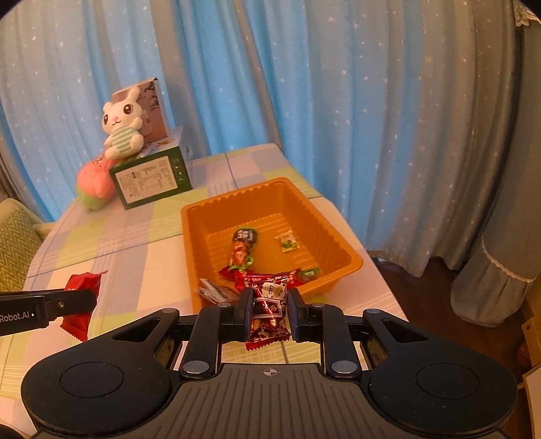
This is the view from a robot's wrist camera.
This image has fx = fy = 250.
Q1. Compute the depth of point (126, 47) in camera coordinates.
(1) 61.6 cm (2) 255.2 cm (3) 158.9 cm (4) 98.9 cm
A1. 1

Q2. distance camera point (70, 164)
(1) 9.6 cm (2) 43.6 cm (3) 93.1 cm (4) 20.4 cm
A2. 3

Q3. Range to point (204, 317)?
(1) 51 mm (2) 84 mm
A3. 2

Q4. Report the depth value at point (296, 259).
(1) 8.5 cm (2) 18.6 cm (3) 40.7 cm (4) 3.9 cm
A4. 3

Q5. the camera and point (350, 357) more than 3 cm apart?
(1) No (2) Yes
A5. 2

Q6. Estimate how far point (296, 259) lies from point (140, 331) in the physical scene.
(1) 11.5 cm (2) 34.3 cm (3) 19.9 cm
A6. 2

